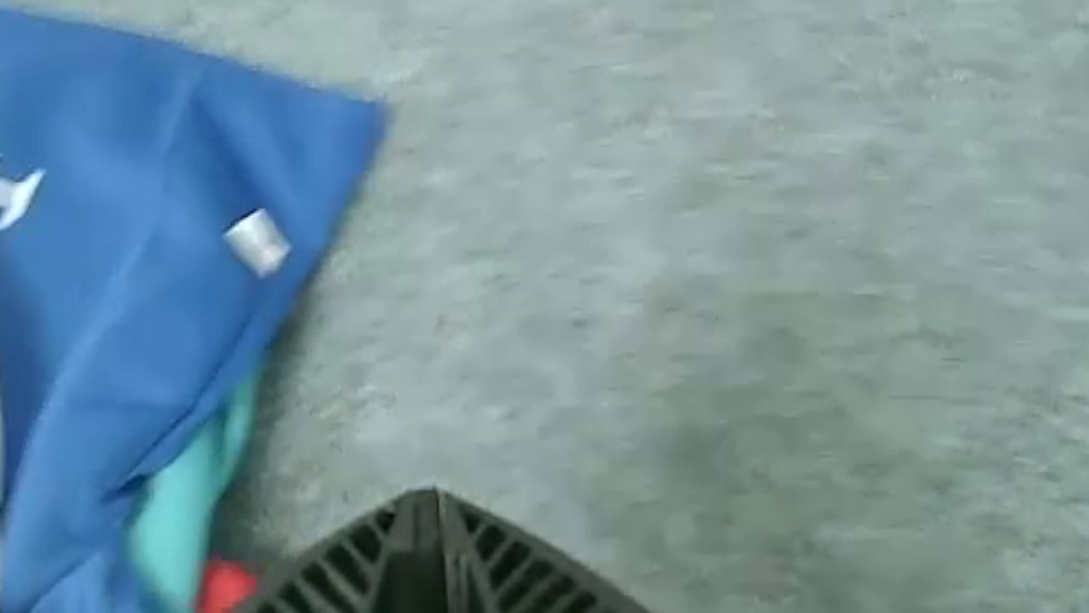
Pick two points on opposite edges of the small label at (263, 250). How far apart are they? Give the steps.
Physical span: about 2.0 cm
Edge pixels: (241, 219), (277, 269)
Span in the image = sqrt((277 - 241)^2 + (269 - 219)^2) = 62 px
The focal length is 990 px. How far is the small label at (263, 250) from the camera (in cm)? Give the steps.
Depth = focal length * physical span / span in the image = 990 * 2.0 / 62 = 31.9 cm
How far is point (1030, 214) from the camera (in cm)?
32.2
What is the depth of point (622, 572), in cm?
28.2
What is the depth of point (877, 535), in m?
0.284
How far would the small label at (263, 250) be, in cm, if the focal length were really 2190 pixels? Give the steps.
Depth = focal length * physical span / span in the image = 2190 * 2.0 / 62 = 70.6 cm
